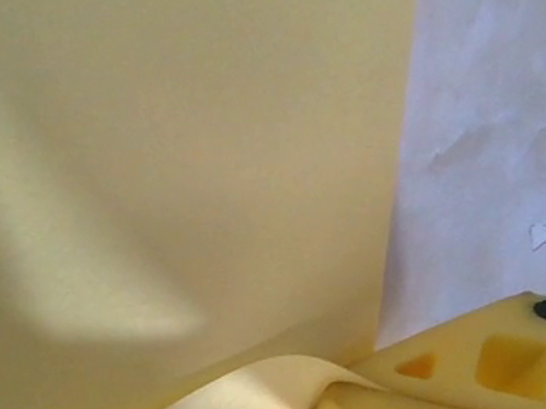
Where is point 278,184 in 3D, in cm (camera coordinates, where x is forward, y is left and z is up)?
(9.9, -0.1, 0.3)

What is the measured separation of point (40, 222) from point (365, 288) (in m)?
0.06

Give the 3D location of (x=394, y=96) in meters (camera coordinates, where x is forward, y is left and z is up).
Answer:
(0.116, -0.020, 0.018)

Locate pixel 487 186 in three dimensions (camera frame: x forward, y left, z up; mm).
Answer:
(144, -44, 3)

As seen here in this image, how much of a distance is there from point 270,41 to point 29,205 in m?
0.04

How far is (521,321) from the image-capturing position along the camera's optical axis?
11.2 centimetres

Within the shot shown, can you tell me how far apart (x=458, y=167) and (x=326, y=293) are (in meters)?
0.04

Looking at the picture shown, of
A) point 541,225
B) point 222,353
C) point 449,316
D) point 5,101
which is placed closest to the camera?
point 5,101

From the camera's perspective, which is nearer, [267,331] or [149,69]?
[149,69]

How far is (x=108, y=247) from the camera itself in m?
0.08

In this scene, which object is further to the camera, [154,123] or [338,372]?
[338,372]

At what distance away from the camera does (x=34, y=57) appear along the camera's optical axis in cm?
7.0

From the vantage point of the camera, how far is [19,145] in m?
0.07

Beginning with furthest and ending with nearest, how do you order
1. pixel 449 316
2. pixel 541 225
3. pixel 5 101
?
pixel 541 225
pixel 449 316
pixel 5 101

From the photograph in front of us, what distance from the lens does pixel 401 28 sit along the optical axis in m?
0.11

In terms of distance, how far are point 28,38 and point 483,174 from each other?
0.10 meters

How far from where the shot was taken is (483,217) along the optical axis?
0.15 m

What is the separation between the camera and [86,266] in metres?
0.08

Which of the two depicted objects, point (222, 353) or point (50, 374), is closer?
point (50, 374)

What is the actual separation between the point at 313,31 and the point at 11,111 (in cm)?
4.7

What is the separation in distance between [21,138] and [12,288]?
0.054 feet

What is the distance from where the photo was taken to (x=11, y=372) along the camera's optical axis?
0.07 meters

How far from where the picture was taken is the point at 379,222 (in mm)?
119
